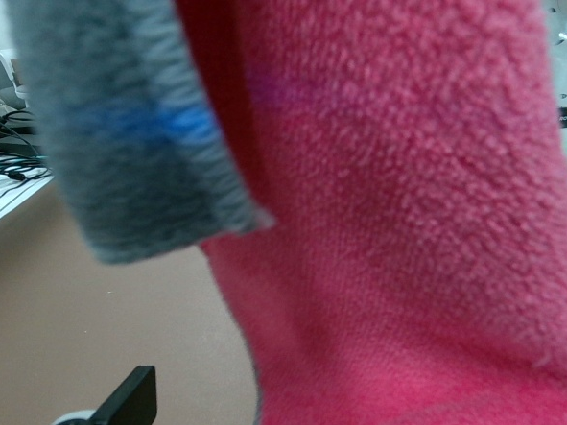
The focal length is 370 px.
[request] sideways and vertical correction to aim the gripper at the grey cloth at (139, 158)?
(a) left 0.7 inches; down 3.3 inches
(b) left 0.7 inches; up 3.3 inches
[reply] (b) left 0.7 inches; up 3.3 inches
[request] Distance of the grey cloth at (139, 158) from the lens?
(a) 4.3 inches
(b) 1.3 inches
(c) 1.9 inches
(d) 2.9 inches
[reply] (d) 2.9 inches
